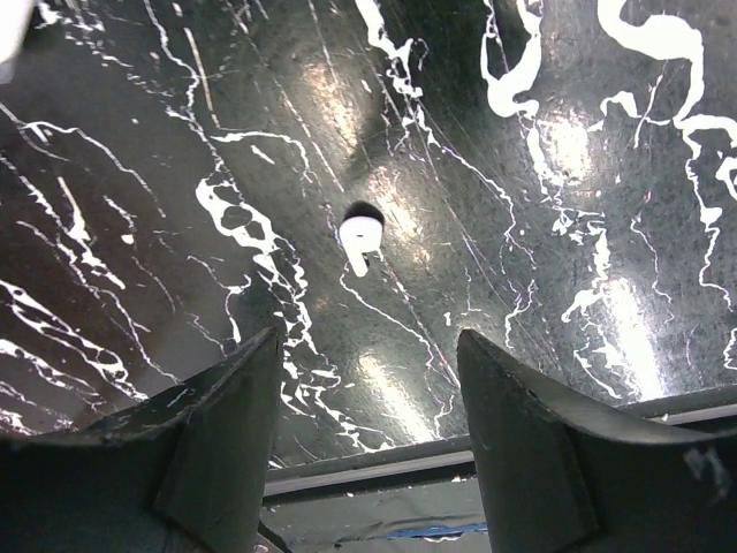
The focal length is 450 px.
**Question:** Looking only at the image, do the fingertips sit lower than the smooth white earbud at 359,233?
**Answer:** Yes.

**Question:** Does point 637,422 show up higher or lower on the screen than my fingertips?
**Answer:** Lower.

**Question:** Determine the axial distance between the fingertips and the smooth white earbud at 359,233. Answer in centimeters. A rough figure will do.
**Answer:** 5 cm.

